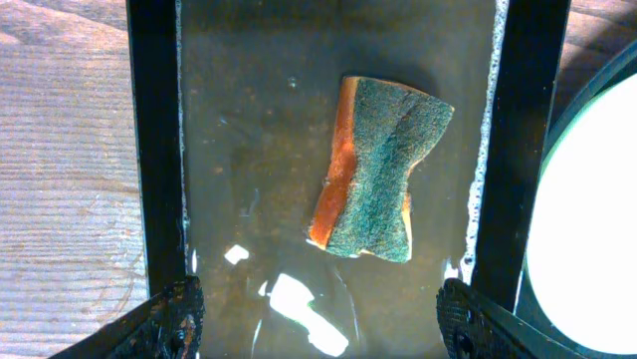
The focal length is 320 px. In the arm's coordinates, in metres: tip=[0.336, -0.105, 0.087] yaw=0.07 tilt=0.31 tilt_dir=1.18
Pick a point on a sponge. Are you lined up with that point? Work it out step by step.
Sponge: pixel (392, 119)
Going straight down, the gripper lands at: (296, 210)
Offset right in the picture: about 0.045 m
Offset up in the picture: about 0.051 m
Picture right, in the arm's axes = (cos(yaw), sin(yaw)) = (cos(0.07), sin(0.07)) = (0.998, 0.070)
Picture up, in the arm's axes = (-sin(yaw), cos(yaw)) = (-0.070, 0.998)
Move = offset right * picture right + offset up * picture up = 0.045 * (0.998, 0.070) + 0.051 * (-0.070, 0.998) = (0.041, 0.054) m
Target = tip + move = (0.336, -0.105) + (0.041, 0.054) = (0.377, -0.051) m
Length of the move = sqrt(0.041^2 + 0.054^2) = 0.068 m
Lined up (within 0.02 m)? 0.068 >= 0.02, so no
